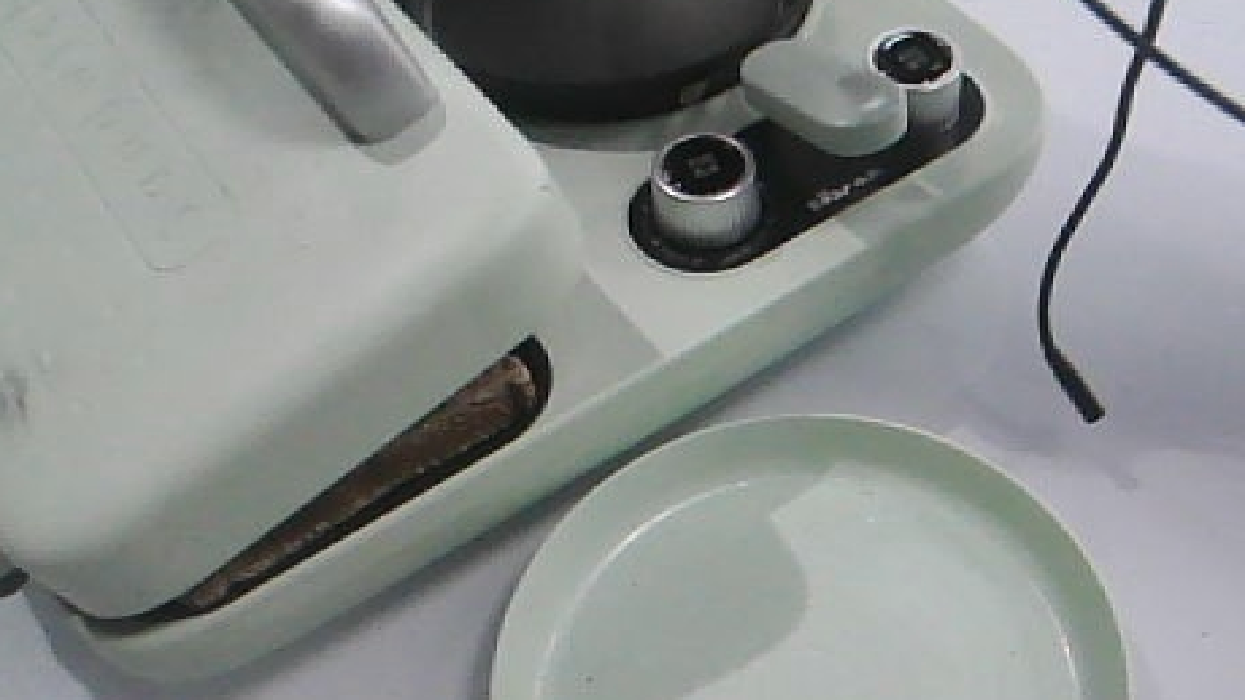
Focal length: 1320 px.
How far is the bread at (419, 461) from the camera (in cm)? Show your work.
True size ≈ 11.1 cm
Endpoints: (218, 607), (546, 370)
Size in the image = √((546 - 218)² + (607 - 370)²) = 405 px
Distance from the camera = focal length · true size / size in the image = 1320 · 11.1 / 405 = 36.2 cm
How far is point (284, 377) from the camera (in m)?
0.320
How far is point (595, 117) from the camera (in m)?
0.441
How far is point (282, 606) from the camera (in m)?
0.362
